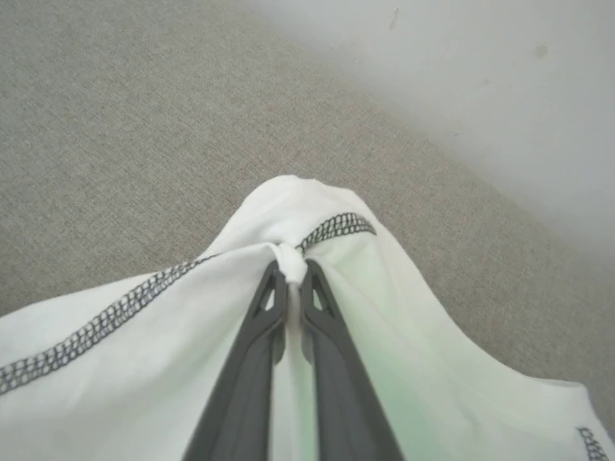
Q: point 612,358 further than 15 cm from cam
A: Yep
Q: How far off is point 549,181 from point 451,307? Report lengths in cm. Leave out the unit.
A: 22.4
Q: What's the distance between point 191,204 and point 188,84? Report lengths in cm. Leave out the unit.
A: 9.3
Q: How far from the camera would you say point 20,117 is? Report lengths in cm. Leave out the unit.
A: 16.8
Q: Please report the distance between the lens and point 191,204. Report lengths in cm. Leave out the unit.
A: 17.4
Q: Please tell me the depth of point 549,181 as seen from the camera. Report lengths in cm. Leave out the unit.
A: 32.0
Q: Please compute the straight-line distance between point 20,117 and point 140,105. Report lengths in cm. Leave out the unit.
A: 6.5
